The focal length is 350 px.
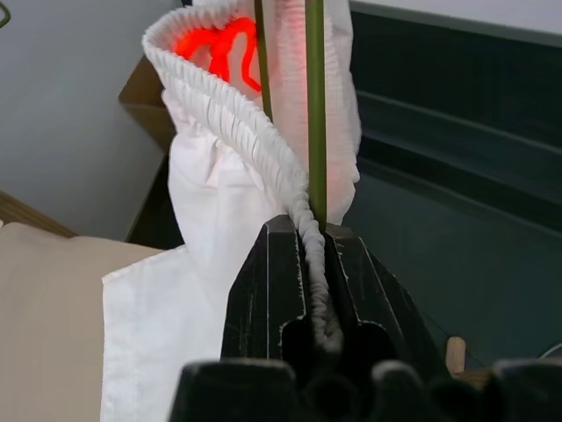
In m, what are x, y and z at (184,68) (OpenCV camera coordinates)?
(-0.032, -0.047, 0.119)

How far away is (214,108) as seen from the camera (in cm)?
11.9

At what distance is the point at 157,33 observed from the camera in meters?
0.14

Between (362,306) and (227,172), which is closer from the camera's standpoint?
(362,306)

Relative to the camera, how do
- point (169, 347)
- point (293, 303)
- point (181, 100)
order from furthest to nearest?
point (169, 347), point (181, 100), point (293, 303)

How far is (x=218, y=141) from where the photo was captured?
5.15 inches

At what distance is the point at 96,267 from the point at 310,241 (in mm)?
361

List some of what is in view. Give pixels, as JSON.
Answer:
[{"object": "thin olive-bronze wire hanger", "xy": [314, 105]}]

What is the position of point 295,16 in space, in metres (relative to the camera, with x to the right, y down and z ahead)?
(0.007, -0.076, 0.139)

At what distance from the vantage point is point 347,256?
0.07 meters

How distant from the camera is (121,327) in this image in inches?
12.85

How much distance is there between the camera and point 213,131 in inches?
4.99

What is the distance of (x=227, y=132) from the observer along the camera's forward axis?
11.9 cm

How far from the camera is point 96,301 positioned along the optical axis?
34.9 centimetres

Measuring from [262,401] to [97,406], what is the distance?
326mm

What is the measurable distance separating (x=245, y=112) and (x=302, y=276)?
0.06 meters

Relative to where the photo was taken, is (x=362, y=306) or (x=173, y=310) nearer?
(x=362, y=306)

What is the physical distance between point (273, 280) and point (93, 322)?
34.0cm
